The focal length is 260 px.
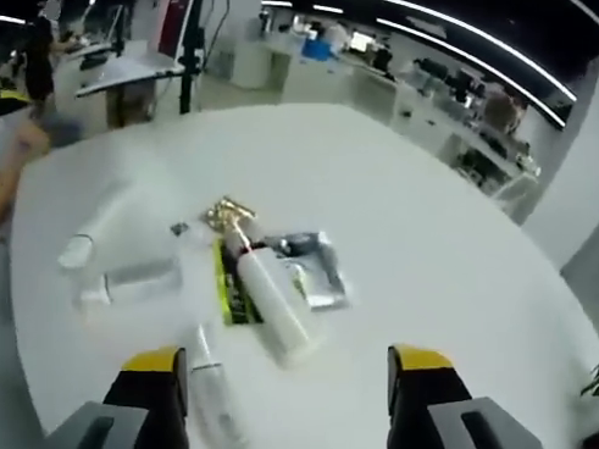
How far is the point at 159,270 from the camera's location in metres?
0.23

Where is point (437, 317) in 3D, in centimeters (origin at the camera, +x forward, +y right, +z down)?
(31.9, 20.1, 13.2)

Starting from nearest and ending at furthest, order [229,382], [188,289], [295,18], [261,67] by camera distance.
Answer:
1. [229,382]
2. [188,289]
3. [261,67]
4. [295,18]

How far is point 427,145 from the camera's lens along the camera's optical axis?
1995 millimetres

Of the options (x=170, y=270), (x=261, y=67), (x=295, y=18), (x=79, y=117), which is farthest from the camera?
(x=295, y=18)

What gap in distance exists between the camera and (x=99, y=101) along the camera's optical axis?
1.24m

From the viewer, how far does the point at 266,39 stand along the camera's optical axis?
2930 millimetres

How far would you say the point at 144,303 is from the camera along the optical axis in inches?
9.02

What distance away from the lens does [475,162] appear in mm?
2413

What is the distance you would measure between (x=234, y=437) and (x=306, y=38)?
336.9 cm

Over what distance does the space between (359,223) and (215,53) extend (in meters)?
4.11

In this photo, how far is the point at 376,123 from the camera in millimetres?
974

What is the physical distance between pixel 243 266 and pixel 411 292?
242mm

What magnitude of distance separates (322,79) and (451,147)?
147.8cm

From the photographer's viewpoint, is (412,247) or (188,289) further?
(412,247)

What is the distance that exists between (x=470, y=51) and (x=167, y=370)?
5.48 m

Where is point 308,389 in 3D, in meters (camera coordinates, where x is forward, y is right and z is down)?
(0.213, 0.010, 0.158)

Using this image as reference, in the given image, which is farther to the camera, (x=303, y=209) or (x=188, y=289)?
(x=303, y=209)

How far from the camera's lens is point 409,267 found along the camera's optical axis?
38.0cm

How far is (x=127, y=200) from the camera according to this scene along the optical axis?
0.33 m

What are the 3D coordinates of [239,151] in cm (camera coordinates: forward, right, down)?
(50.7, -12.1, -15.0)

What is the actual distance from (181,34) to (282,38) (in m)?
3.13

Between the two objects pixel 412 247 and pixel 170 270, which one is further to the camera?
pixel 412 247
